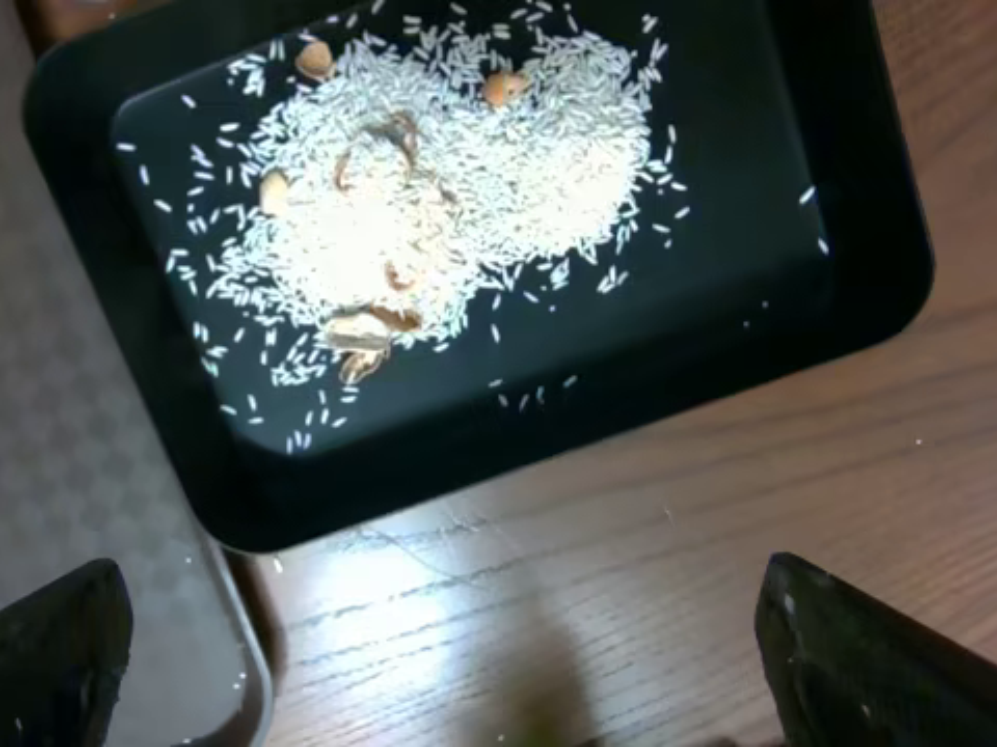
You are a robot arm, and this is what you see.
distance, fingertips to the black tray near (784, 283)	23.0cm
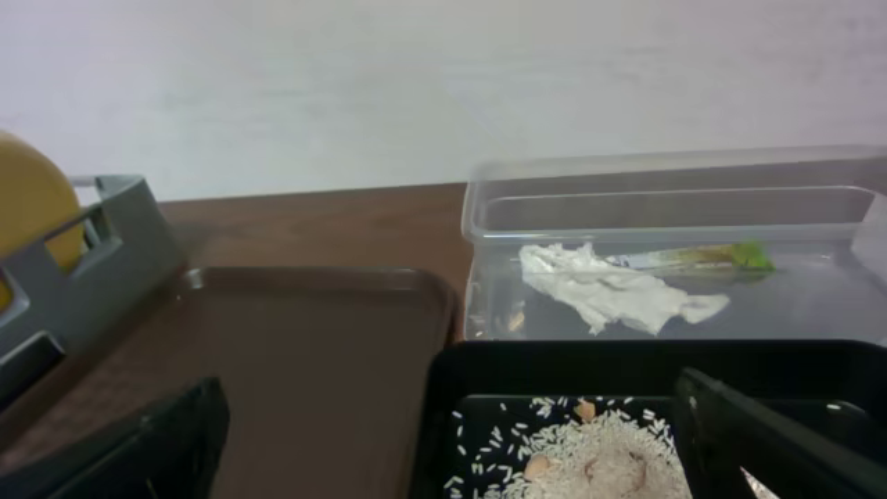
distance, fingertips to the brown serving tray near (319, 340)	28.9cm
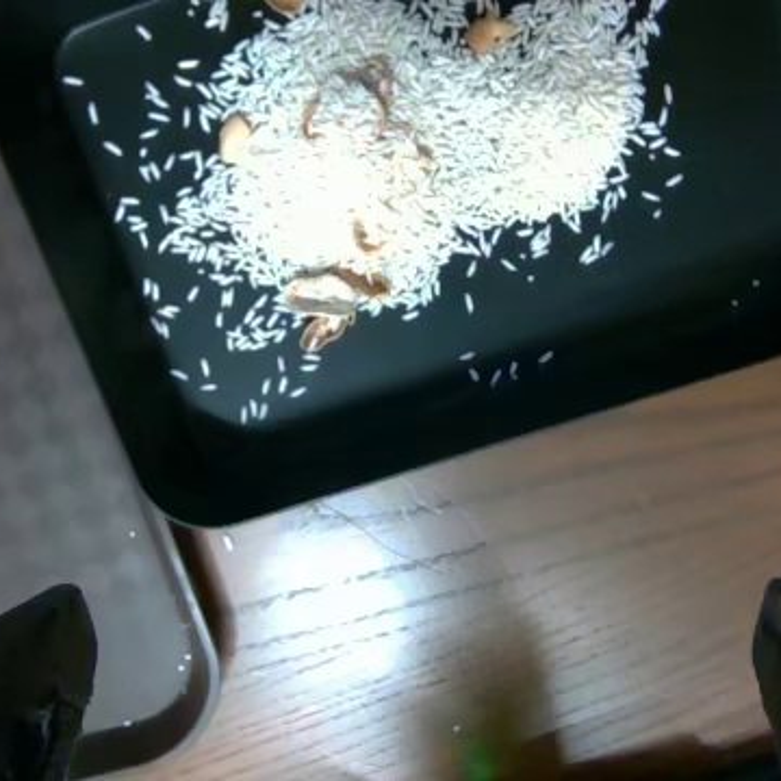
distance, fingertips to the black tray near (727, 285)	21.7cm
